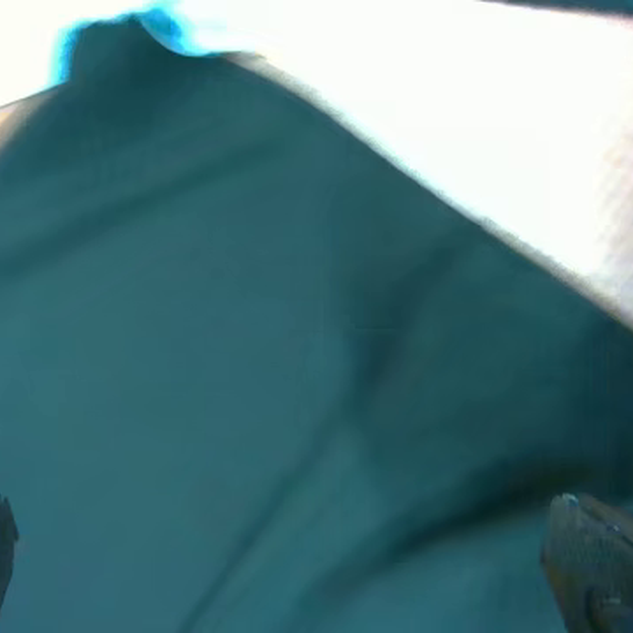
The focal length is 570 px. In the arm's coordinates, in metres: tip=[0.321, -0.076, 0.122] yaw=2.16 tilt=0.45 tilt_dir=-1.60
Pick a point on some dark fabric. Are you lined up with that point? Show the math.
Dark fabric: pixel (276, 392)
Spot straight below the gripper: (407, 350)
Error right in the picture ≈ -0.053 m
Error up in the picture ≈ -0.024 m
Picture right, in the arm's axes = (cos(yaw), sin(yaw)) = (cos(2.16), sin(2.16)) = (-0.556, 0.831)
Picture up, in the arm's axes = (-sin(yaw), cos(yaw)) = (-0.831, -0.556)
Move = error right × picture right + error up × picture up = -0.053 × (-0.556, 0.831) + (-0.024) × (-0.831, -0.556) = (0.049, -0.031) m
Goal = tip + move = (0.321, -0.076) + (0.049, -0.031) = (0.370, -0.107) m
Length of the move = √(0.049² + (-0.031)²) = 0.058 m
Lined up (within 0.02 m)? 0.058 ≥ 0.02, so no
